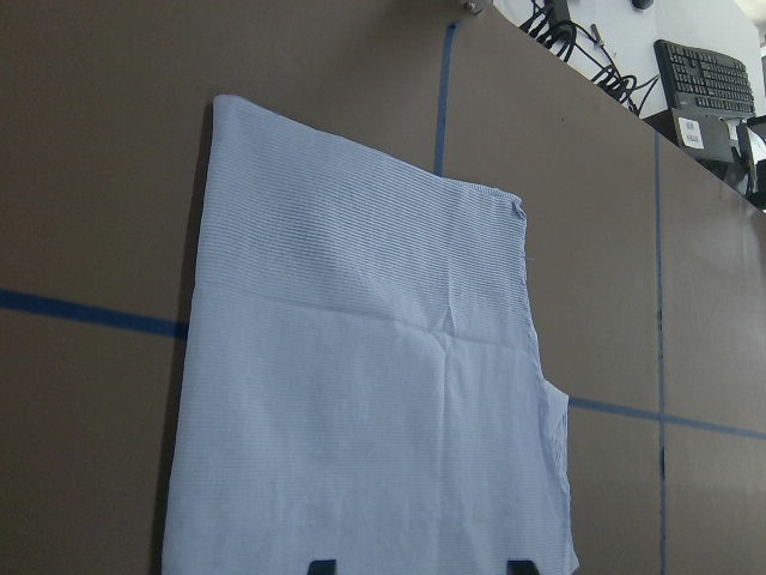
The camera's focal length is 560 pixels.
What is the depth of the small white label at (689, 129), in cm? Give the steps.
True size: about 5.0 cm
Opposite edges: (687, 119), (694, 147)
Size in pixels = sqrt((694 - 687)^2 + (147 - 119)^2) = 29 px
Distance from the camera = focal length * true size / size in pixels = 560 * 5.0 / 29 = 96.6 cm
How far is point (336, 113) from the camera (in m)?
0.441
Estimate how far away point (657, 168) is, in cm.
77.5
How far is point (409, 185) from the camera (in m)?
0.476
